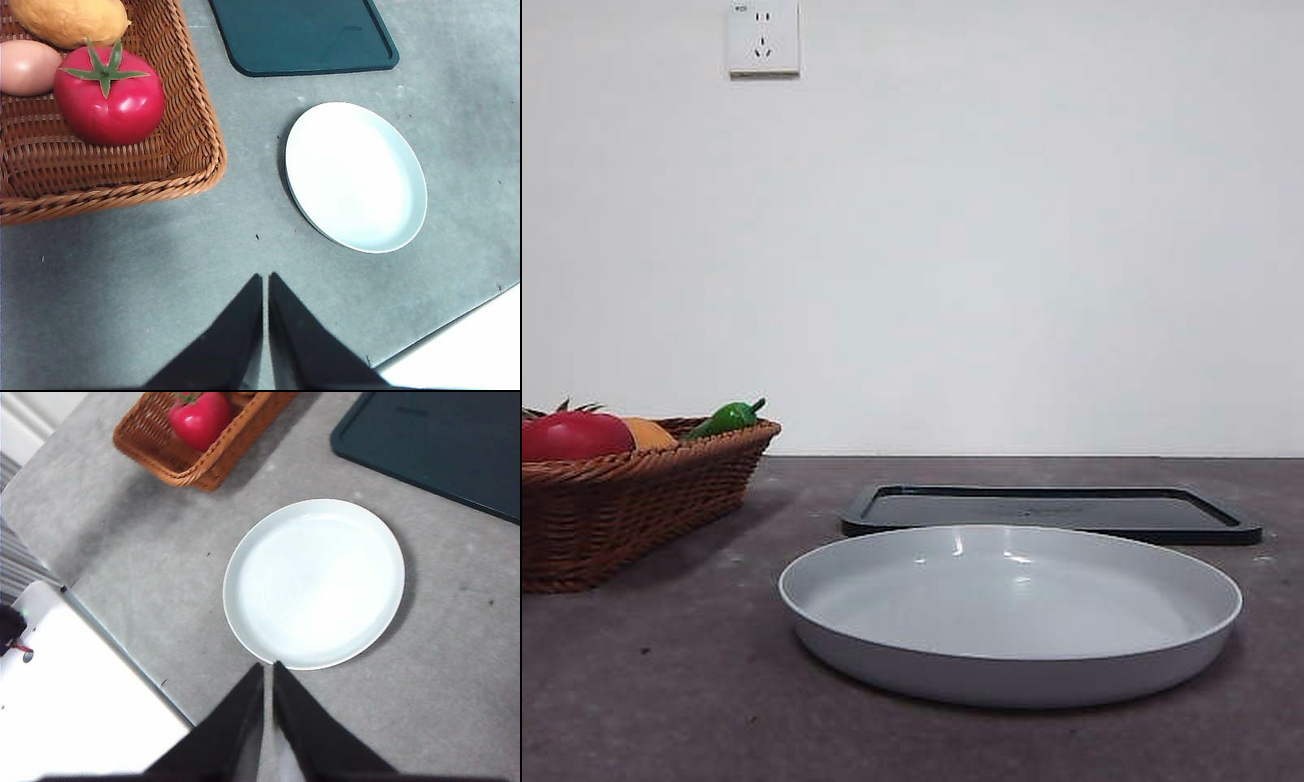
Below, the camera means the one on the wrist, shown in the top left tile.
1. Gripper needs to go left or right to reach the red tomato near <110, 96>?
I'd say left.
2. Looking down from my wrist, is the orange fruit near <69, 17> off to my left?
yep
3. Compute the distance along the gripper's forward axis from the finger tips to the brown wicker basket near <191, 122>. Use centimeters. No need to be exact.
Approximately 23 centimeters.
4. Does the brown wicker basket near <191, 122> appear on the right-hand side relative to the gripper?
nope
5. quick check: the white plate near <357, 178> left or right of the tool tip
It's right for the white plate near <357, 178>.
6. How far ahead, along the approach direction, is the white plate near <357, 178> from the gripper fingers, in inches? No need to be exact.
Approx. 12 inches.
